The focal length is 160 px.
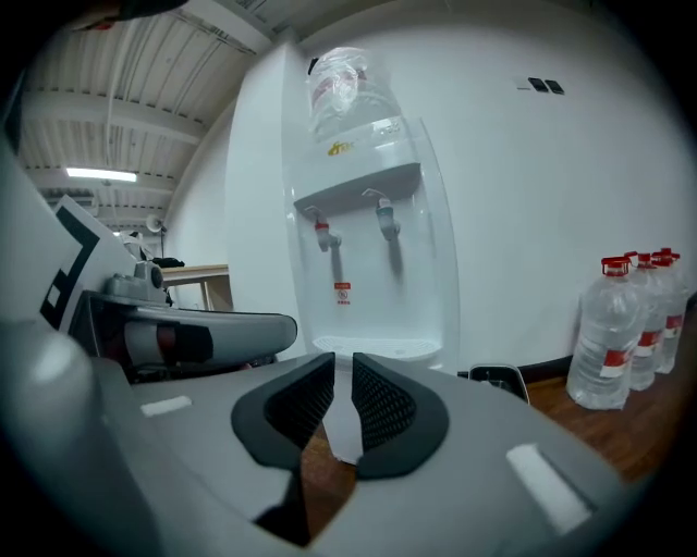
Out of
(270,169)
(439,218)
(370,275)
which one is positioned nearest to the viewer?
(439,218)

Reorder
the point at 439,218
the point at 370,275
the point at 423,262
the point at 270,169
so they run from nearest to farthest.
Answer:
the point at 439,218
the point at 423,262
the point at 370,275
the point at 270,169

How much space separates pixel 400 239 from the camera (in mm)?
259

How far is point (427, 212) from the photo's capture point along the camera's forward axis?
0.736ft

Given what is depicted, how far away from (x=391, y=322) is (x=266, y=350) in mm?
224

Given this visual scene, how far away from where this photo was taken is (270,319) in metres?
0.100

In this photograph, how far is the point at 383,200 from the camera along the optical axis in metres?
0.217

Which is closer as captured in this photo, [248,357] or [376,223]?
[248,357]

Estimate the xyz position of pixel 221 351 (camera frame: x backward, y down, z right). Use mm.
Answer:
(-79, 46, -76)

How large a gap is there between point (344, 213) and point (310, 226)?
7.6 cm

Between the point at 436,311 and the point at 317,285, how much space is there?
0.223m

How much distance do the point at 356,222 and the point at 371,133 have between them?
158 mm

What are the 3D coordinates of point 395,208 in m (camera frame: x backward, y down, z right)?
(-0.256, -0.111, 0.078)

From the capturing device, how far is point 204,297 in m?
1.618

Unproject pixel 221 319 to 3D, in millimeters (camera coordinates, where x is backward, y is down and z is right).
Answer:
(-83, 27, -76)

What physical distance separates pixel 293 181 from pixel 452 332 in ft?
1.288

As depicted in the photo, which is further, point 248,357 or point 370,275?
point 370,275

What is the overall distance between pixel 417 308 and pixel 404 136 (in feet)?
0.907

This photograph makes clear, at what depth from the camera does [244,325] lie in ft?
0.290

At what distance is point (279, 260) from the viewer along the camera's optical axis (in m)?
0.613

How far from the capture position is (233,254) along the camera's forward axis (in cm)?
77.3

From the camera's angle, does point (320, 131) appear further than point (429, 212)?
Yes

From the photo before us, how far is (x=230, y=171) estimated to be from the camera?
2.520 ft
